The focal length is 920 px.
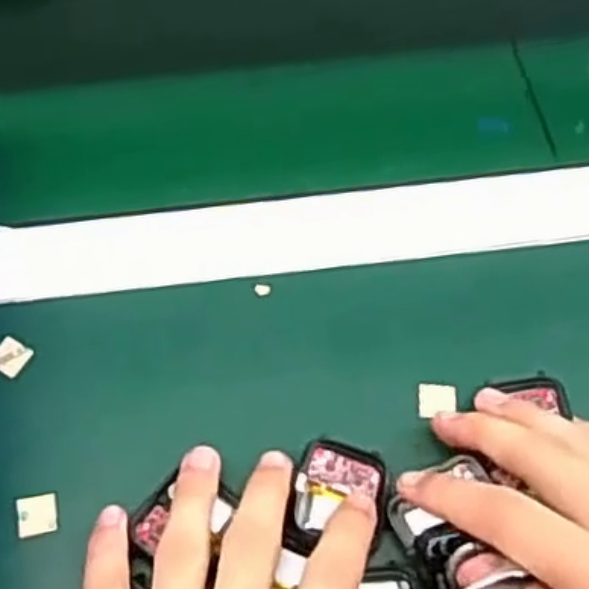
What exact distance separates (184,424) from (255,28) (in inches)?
17.35

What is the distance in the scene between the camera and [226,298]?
0.448 metres

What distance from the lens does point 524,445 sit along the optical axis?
0.362 m

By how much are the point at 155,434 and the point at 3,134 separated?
22.1 centimetres

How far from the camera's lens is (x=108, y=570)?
13.39 inches

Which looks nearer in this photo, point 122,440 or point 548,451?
point 548,451

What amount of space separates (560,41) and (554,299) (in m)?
0.632

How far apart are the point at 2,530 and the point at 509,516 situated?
0.647 feet

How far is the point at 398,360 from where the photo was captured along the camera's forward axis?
445mm

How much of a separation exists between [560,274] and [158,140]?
0.239m

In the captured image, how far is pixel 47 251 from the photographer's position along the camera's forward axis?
533mm

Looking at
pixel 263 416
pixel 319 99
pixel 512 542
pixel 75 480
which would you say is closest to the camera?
pixel 512 542

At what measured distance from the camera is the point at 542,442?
1.192ft

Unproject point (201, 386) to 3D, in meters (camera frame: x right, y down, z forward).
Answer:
(-0.044, 0.043, 0.429)

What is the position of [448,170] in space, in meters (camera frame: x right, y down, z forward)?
(0.077, -0.062, 0.470)

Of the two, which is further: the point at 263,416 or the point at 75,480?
the point at 263,416

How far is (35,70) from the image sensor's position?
3.571 ft

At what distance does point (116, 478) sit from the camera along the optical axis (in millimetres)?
392

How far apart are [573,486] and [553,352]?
0.103 meters

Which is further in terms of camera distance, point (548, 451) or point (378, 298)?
point (378, 298)

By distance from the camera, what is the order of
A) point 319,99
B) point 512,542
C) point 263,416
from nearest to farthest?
point 512,542
point 263,416
point 319,99

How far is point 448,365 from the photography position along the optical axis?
17.37 inches

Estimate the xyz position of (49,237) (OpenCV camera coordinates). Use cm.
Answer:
(-14.7, -3.4, 54.1)
